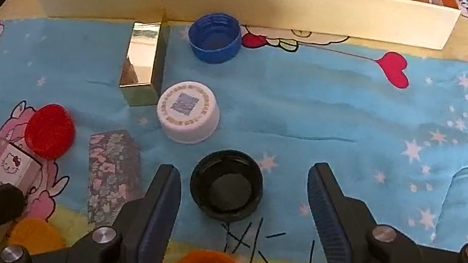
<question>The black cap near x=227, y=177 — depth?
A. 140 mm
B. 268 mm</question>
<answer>A</answer>
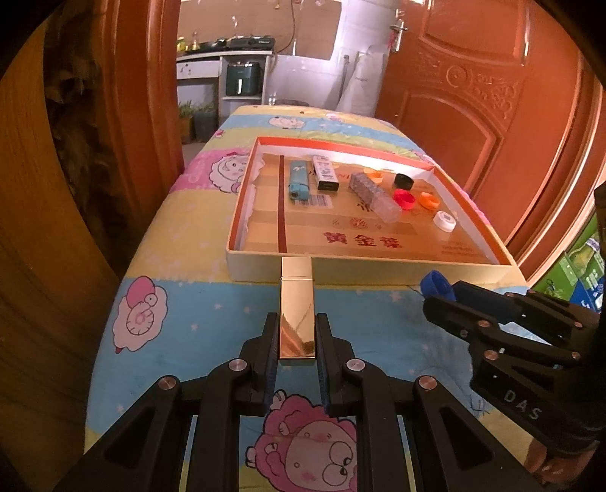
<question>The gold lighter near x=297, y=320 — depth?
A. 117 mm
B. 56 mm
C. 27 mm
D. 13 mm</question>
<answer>A</answer>
